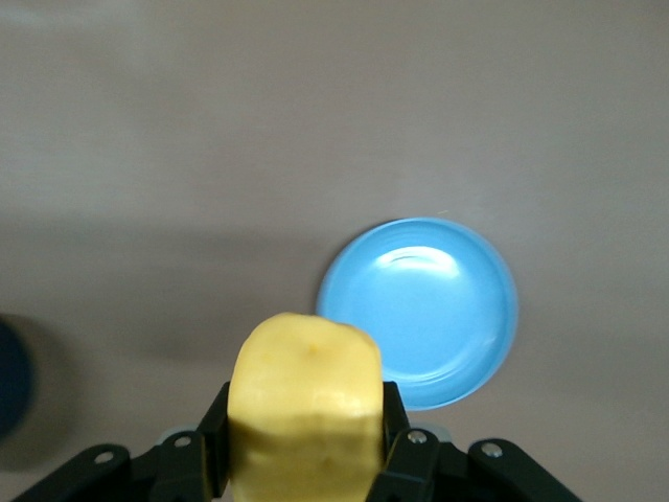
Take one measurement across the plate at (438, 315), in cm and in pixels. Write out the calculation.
Physical size ≈ 19.6 cm
Edge pixels: (361, 234), (494, 374)
Size in the image = √((494 − 361)² + (374 − 234)²) = 193 px
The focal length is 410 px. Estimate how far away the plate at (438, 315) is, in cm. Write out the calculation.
Depth = focal length × physical size / size in the image = 410 × 19.6 / 193 = 41.6 cm
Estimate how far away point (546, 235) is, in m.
0.426
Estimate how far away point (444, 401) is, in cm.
41.7
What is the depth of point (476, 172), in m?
0.420
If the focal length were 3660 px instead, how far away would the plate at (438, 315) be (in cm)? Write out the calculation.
Depth = focal length × physical size / size in the image = 3660 × 19.6 / 193 = 371.7 cm
